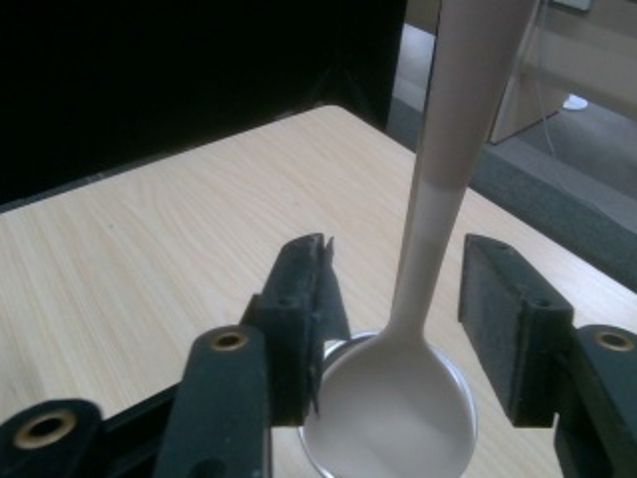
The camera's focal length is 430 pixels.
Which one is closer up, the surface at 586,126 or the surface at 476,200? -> the surface at 476,200
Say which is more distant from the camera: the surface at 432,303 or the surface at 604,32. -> the surface at 604,32
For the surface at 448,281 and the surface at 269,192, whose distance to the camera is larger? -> the surface at 269,192
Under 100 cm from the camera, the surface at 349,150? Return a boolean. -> true
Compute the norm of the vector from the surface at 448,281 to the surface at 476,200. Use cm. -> 15.1 cm
